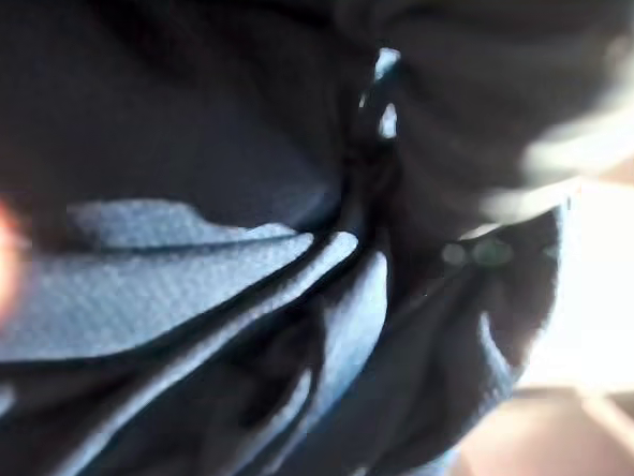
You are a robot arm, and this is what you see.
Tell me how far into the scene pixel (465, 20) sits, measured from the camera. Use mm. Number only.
66

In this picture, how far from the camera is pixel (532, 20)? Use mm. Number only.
38

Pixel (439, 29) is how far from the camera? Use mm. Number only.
70

